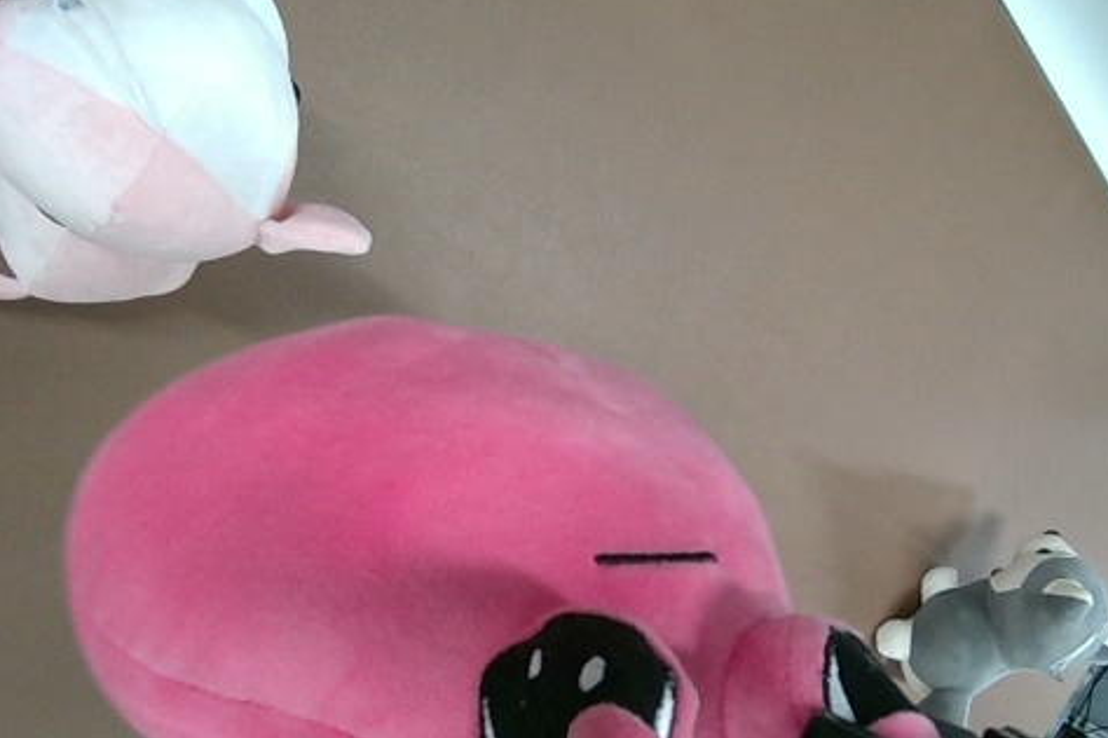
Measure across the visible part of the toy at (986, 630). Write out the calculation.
True span ≈ 19.4 cm
Edge pixels: (901, 665), (1103, 583)
Span in pixels = √((1103 - 901)² + (665 - 583)²) = 218 px
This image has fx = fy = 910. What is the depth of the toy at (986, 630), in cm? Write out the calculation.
Depth = focal length · true span / span in pixels = 910 · 19.4 / 218 = 81.0 cm
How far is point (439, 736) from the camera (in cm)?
19.0
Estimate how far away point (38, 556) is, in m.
0.461
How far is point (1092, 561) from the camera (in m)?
1.038
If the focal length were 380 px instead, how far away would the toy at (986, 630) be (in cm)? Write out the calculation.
Depth = focal length · true span / span in pixels = 380 · 19.4 / 218 = 33.8 cm
